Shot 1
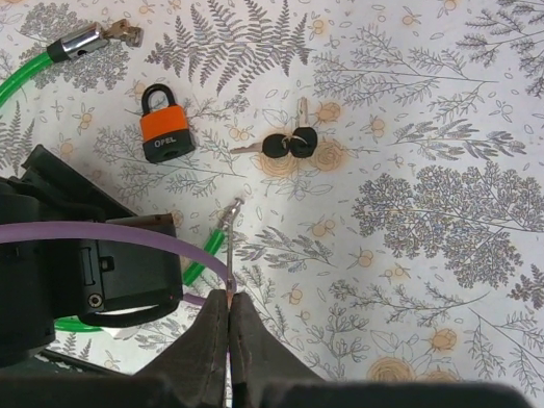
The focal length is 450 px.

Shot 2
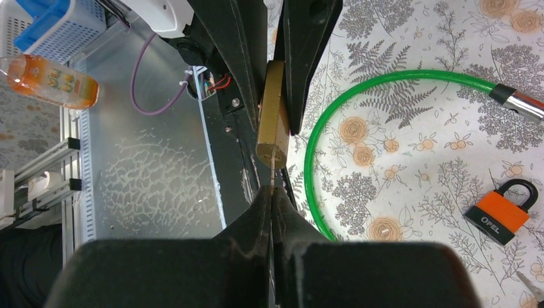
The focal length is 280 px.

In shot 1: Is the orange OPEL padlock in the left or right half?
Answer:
left
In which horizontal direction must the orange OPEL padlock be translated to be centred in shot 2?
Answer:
left
